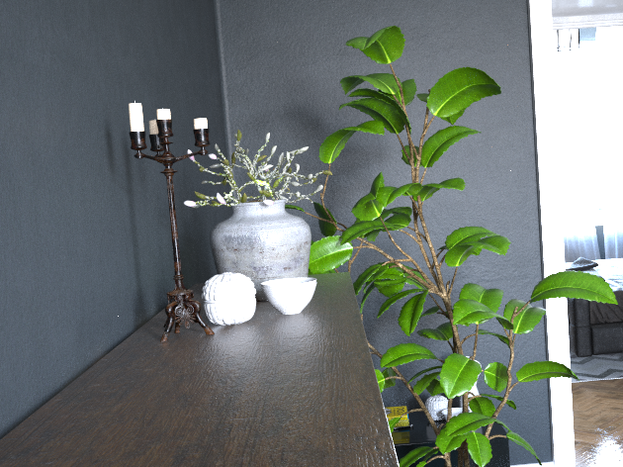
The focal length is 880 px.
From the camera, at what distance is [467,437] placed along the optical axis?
108 inches

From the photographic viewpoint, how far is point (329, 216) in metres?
2.89

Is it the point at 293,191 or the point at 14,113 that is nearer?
the point at 14,113

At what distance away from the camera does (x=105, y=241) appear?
168 cm

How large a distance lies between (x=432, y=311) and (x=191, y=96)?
42.5 inches

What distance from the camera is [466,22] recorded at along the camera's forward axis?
3.83 metres

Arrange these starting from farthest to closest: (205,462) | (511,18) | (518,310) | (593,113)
1. (593,113)
2. (511,18)
3. (518,310)
4. (205,462)

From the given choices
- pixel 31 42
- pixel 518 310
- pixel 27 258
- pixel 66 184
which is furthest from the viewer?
pixel 518 310

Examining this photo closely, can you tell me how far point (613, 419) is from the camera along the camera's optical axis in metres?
4.76

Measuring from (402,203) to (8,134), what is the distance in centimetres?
278

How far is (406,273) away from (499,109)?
1.27 metres

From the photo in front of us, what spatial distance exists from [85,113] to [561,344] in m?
2.81

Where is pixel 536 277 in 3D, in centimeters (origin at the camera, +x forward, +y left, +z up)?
(389, -102, -20)

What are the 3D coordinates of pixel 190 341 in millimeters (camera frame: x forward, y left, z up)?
(1604, 218, -196)

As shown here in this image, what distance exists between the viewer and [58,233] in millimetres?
1404

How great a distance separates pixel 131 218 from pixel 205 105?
1437 millimetres

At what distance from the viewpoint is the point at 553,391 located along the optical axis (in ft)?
12.7

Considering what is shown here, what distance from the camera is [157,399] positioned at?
46.5 inches

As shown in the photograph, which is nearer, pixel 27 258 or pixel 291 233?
pixel 27 258

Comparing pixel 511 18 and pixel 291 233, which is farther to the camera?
pixel 511 18

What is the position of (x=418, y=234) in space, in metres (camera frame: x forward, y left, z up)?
(2.86, -0.35, 0.00)

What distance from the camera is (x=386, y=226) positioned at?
9.06ft

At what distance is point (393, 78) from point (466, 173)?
1.03 metres
